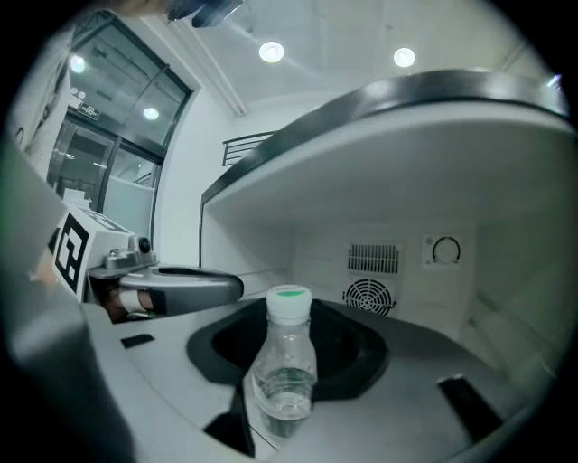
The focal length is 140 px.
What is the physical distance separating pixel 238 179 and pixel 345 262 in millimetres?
230

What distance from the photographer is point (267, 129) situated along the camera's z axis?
9.906 feet

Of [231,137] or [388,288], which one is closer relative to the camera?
[388,288]

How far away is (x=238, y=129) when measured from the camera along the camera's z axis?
3.183 m

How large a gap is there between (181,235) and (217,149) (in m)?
2.327

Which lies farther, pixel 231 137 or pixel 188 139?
pixel 231 137

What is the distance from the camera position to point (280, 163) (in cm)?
7.6

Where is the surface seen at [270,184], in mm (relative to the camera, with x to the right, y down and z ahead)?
(-16, -35, 97)

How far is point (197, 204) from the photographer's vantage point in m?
2.550

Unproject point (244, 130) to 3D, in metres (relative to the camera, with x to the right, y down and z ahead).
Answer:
(-1.330, -2.814, 3.143)

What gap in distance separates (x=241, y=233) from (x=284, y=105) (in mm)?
4570

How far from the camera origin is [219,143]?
294.6 cm

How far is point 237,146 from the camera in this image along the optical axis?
3.075m

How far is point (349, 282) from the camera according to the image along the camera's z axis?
0.777 ft

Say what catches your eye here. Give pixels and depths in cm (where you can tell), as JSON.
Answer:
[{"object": "fan vent", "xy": [372, 257], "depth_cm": 21.6}, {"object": "clear plastic bottle", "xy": [283, 372]}]

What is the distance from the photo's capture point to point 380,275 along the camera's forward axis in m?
0.203

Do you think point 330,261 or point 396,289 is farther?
point 330,261

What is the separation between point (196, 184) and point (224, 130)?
1.908 m
